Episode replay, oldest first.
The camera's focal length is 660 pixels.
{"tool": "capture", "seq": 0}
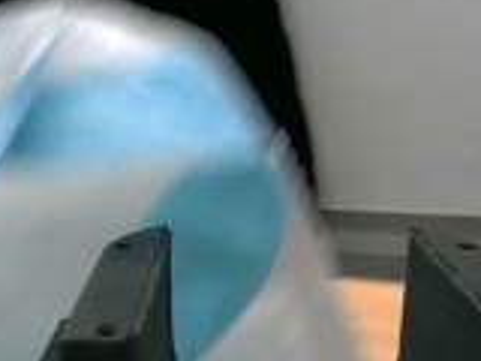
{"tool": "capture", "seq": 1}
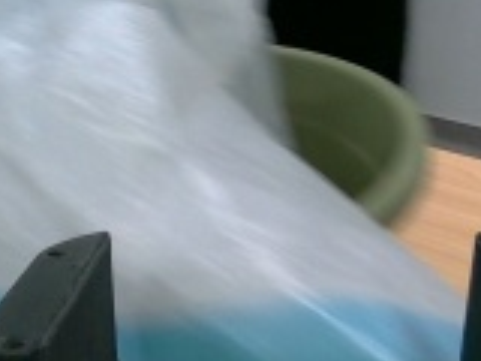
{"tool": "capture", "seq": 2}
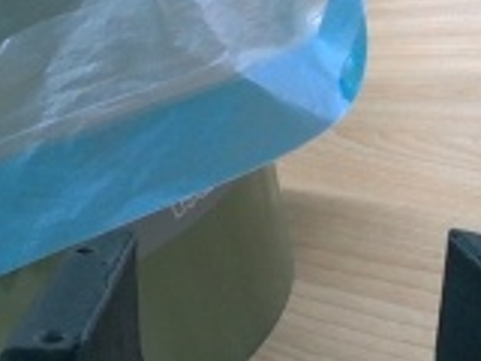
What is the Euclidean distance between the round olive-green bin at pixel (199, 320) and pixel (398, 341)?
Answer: 0.07 m
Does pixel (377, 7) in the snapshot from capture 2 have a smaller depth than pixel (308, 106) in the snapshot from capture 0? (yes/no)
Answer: yes
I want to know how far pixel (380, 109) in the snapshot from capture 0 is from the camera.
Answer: 1.97 m
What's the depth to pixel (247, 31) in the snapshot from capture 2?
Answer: 0.17 m
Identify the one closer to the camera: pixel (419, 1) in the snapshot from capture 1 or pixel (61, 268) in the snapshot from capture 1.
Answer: pixel (61, 268) in the snapshot from capture 1
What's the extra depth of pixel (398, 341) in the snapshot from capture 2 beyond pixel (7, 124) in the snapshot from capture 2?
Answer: 0.08 m
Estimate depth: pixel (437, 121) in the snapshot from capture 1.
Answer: 2.11 m
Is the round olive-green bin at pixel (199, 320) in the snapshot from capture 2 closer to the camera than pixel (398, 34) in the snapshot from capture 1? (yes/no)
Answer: yes
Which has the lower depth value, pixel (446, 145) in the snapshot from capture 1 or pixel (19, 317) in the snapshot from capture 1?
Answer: pixel (19, 317) in the snapshot from capture 1
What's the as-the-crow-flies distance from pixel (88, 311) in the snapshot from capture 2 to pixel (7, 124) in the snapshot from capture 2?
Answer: 0.09 m
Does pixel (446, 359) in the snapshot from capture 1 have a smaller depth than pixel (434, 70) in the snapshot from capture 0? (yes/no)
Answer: yes
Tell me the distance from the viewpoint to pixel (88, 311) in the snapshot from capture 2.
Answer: 0.08 m
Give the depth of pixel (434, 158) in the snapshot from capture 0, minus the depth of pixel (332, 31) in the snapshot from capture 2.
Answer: 1.74 m
